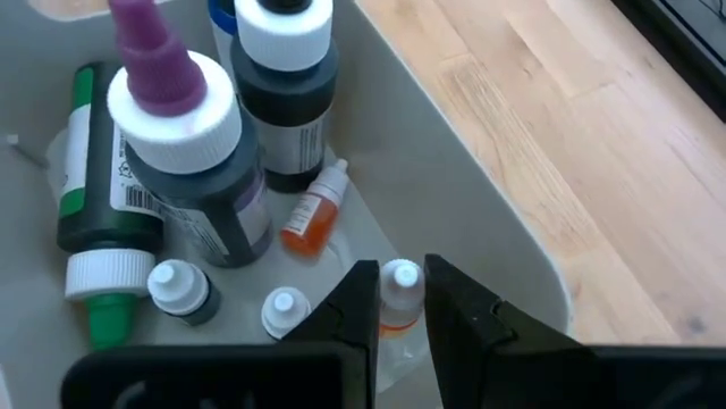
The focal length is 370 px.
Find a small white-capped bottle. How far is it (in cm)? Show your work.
Location: (183, 290)
Endpoints: (172, 315), (196, 266)
Apparent size = √((196 - 172)² + (315 - 266)²) = 55 px
Actual size ≈ 1.8 cm
Depth = focal length × actual size / apparent size = 370 × 1.8 / 55 = 12.1 cm
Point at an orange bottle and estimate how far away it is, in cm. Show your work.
Location: (306, 232)
Endpoints: (301, 197), (337, 215)
Apparent size = √((337 - 301)² + (215 - 197)²) = 40 px
Actual size ≈ 1.8 cm
Depth = focal length × actual size / apparent size = 370 × 1.8 / 40 = 16.6 cm
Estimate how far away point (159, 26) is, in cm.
6.7
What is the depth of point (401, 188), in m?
0.16
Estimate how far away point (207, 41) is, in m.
0.17
